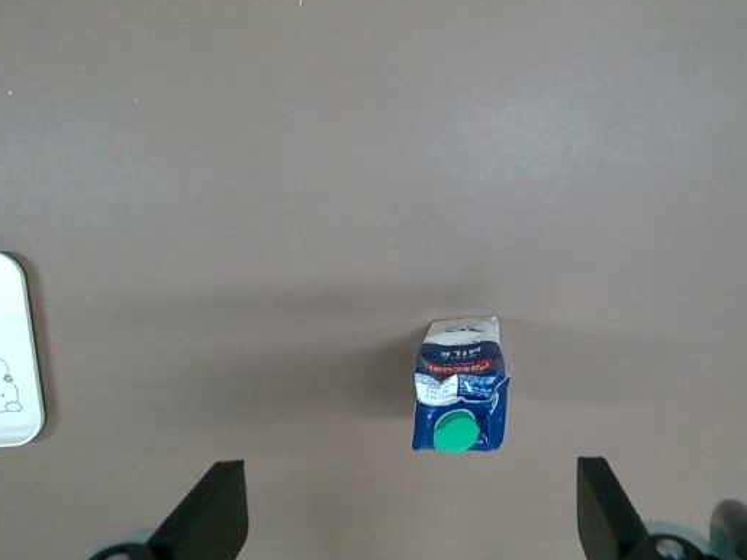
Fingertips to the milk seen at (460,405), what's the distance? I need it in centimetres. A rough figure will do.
26 centimetres, roughly.
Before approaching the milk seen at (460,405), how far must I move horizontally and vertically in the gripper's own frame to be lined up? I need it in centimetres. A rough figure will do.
Go 2 centimetres right and 7 centimetres down.
